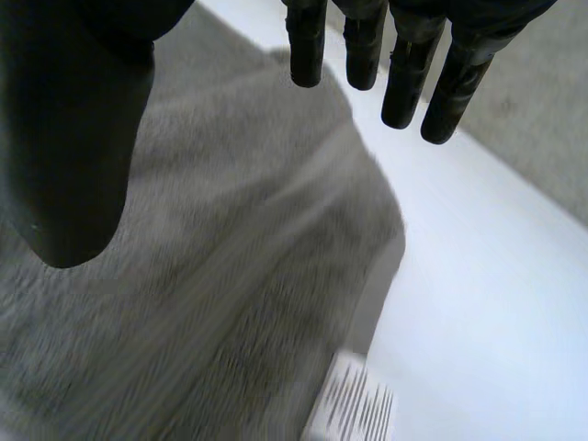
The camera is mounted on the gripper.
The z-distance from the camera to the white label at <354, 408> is 18 centimetres.
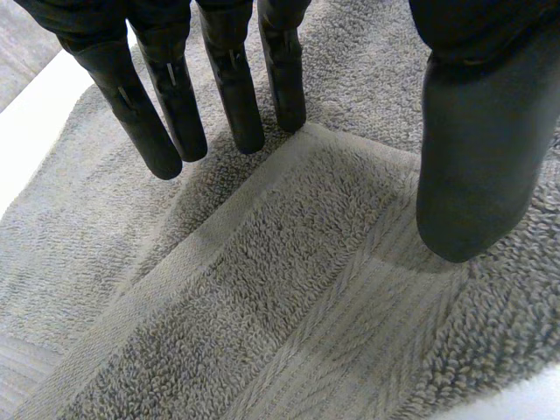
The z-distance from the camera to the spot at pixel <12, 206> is 27 centimetres.
